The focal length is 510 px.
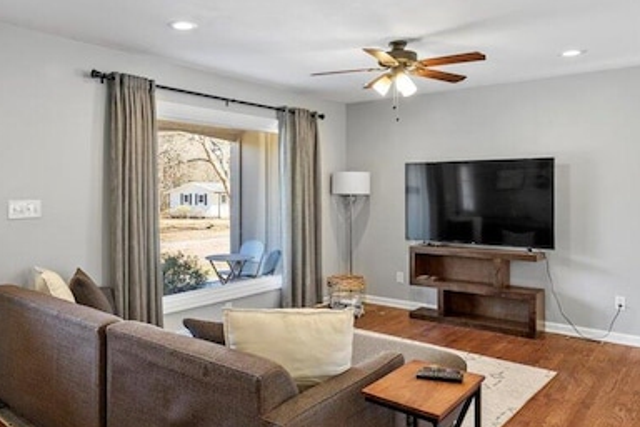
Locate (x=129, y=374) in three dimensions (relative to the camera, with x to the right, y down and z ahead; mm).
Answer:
(-825, 688, 2160)

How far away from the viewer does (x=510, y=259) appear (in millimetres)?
5101

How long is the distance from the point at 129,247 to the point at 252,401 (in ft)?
7.85

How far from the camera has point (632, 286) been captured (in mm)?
4934

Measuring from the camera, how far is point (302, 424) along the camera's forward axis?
5.82 feet

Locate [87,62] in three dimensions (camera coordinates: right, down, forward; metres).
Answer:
(-1.74, -1.13, 3.60)

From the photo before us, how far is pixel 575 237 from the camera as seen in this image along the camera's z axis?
5.17 meters

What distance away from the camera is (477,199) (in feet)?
17.7

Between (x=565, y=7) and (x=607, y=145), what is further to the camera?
(x=607, y=145)

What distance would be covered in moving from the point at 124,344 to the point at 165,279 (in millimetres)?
2594

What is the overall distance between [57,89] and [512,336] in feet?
14.8

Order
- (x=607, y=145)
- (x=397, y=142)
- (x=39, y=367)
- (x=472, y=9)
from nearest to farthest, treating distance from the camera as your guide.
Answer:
(x=39, y=367), (x=472, y=9), (x=607, y=145), (x=397, y=142)

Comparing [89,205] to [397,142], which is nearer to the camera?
[89,205]

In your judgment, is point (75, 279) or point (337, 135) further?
point (337, 135)

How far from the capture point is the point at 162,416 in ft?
6.71

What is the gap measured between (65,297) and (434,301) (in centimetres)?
422

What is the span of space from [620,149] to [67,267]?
4.82m

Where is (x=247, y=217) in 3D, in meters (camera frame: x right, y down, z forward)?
(-0.84, 0.04, 5.78)

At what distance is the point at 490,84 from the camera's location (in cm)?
545

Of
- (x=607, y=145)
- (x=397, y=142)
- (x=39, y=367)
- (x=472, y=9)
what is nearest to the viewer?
(x=39, y=367)

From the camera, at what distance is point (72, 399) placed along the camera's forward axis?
2455 mm

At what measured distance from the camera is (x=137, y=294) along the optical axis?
12.5 ft

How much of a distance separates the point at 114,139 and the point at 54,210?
2.22ft
